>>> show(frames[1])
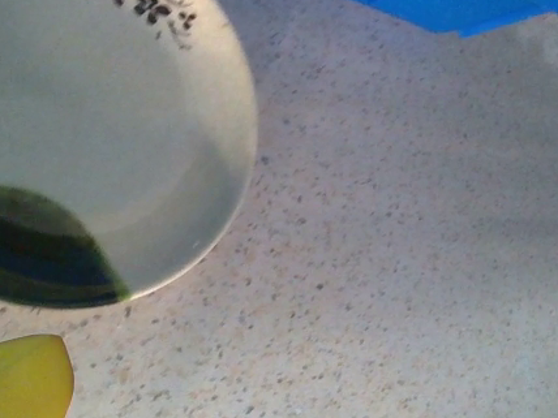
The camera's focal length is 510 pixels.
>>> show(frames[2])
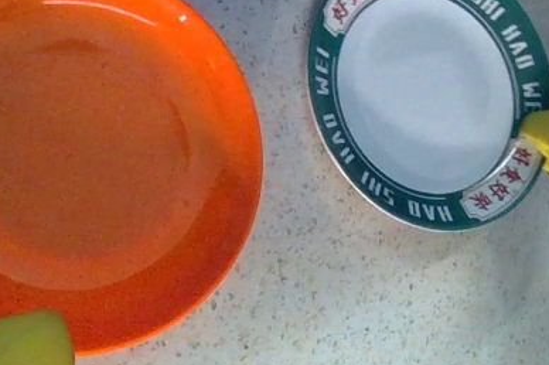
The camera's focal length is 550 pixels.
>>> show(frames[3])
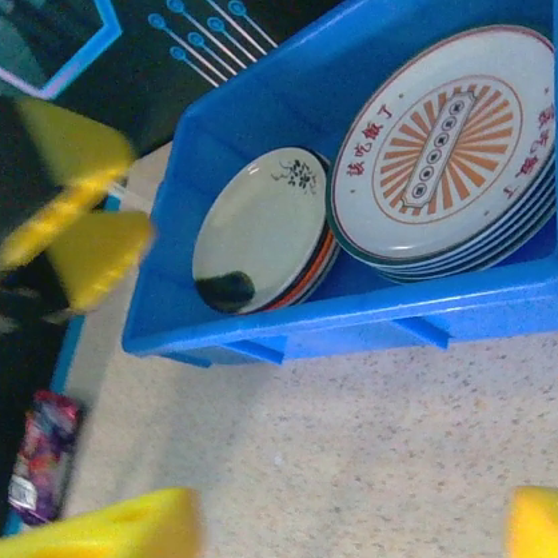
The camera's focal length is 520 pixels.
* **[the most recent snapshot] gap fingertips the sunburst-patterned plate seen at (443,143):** 11.9 inches
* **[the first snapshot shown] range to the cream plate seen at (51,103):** 7.6 inches
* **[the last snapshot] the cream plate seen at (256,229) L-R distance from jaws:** 3.1 inches left
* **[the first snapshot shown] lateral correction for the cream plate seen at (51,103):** 4.1 inches left
